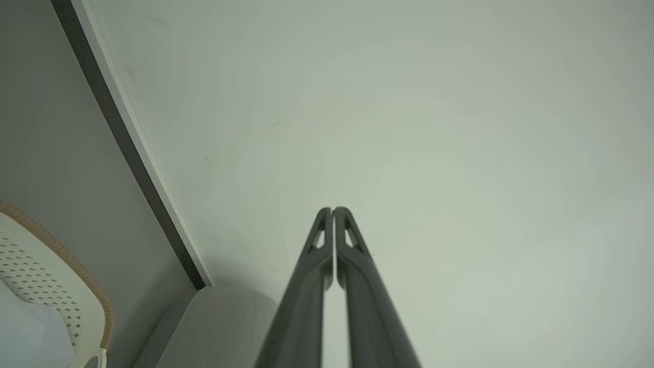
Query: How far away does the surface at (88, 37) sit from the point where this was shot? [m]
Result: around 0.444m
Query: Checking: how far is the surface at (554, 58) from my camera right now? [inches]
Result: around 18.1in
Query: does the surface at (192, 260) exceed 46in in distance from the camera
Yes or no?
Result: no
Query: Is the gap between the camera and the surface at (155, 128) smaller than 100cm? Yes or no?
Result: yes
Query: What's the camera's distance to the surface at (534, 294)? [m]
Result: around 0.830m
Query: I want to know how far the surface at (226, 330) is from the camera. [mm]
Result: around 599mm
